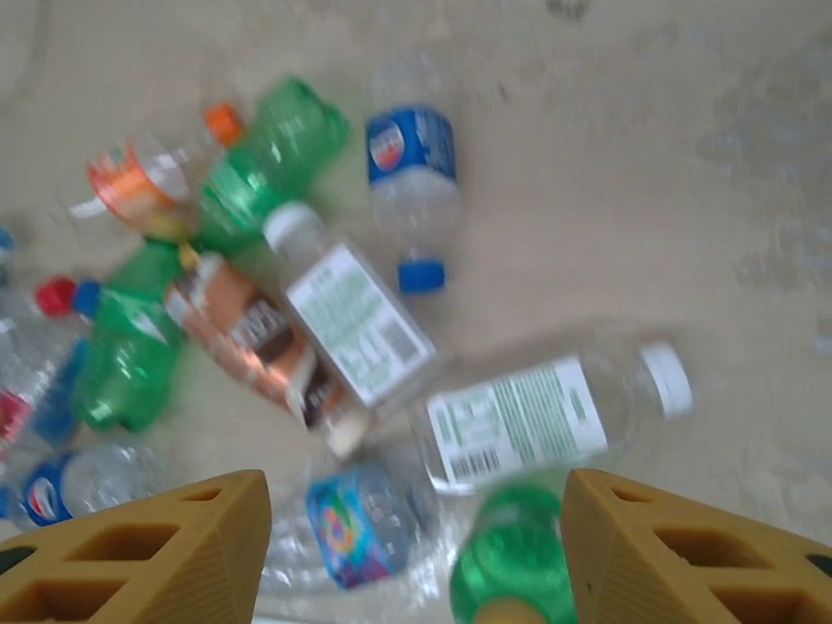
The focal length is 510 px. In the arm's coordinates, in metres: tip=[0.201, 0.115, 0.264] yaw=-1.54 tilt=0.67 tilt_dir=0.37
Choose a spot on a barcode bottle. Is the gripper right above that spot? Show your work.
Barcode bottle: pixel (512, 421)
Spot straight below the gripper: (512, 422)
Gap right in the image ≈ 0.001 m
Gap up in the image ≈ 0.000 m
Image right, in the arm's axes = (cos(yaw), sin(yaw)) = (cos(-1.54), sin(-1.54)) = (0.031, -1.000)
Image up, in the arm's axes = (-sin(yaw), cos(yaw)) = (1.000, 0.031)
Move = gap right × image right + gap up × image up = 0.001 × (0.031, -1.000) + 0.000 × (1.000, 0.031) = (0.000, -0.001) m
Target = tip + move = (0.201, 0.115) + (0.000, -0.001) = (0.201, 0.114) m
Distance to move = √(0.000² + (-0.001)²) = 0.001 m
Lined up (within 0.02 m)? 0.001 < 0.02, so yes
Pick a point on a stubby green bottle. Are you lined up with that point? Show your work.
Stubby green bottle: pixel (512, 573)
Spot straight below the gripper: (512, 422)
Gap right in the image ≈ 0.005 m
Gap up in the image ≈ -0.058 m
Image right, in the arm's axes = (cos(yaw), sin(yaw)) = (cos(-1.54), sin(-1.54)) = (0.031, -1.000)
Image up, in the arm's axes = (-sin(yaw), cos(yaw)) = (1.000, 0.031)
Move = gap right × image right + gap up × image up = 0.005 × (0.031, -1.000) + (-0.058) × (1.000, 0.031) = (-0.058, -0.007) m
Target = tip + move = (0.201, 0.115) + (-0.058, -0.007) = (0.143, 0.108) m
Distance to move = √((-0.058)² + (-0.007)²) = 0.058 m
Lined up (within 0.02 m)? 0.058 ≥ 0.02, so no
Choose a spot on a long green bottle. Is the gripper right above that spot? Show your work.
Long green bottle: pixel (281, 138)
Spot straight below the gripper: (512, 422)
Gap right in the image ≈ -0.144 m
Gap up in the image ≈ 0.185 m
Image right, in the arm's axes = (cos(yaw), sin(yaw)) = (cos(-1.54), sin(-1.54)) = (0.031, -1.000)
Image up, in the arm's axes = (-sin(yaw), cos(yaw)) = (1.000, 0.031)
Move = gap right × image right + gap up × image up = -0.144 × (0.031, -1.000) + 0.185 × (1.000, 0.031) = (0.181, 0.150) m
Target = tip + move = (0.201, 0.115) + (0.181, 0.150) = (0.382, 0.265) m
Distance to move = √(0.181² + 0.150²) = 0.235 m
Lined up (within 0.02 m)? 0.235 ≥ 0.02, so no
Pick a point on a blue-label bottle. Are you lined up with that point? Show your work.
Blue-label bottle: pixel (410, 156)
Spot straight below the gripper: (512, 422)
Gap right in the image ≈ -0.055 m
Gap up in the image ≈ 0.161 m
Image right, in the arm's axes = (cos(yaw), sin(yaw)) = (cos(-1.54), sin(-1.54)) = (0.031, -1.000)
Image up, in the arm's axes = (-sin(yaw), cos(yaw)) = (1.000, 0.031)
Move = gap right × image right + gap up × image up = -0.055 × (0.031, -1.000) + 0.161 × (1.000, 0.031) = (0.159, 0.060) m
Target = tip + move = (0.201, 0.115) + (0.159, 0.060) = (0.360, 0.175) m
Distance to move = √(0.159² + 0.060²) = 0.170 m
Lined up (within 0.02 m)? 0.170 ≥ 0.02, so no
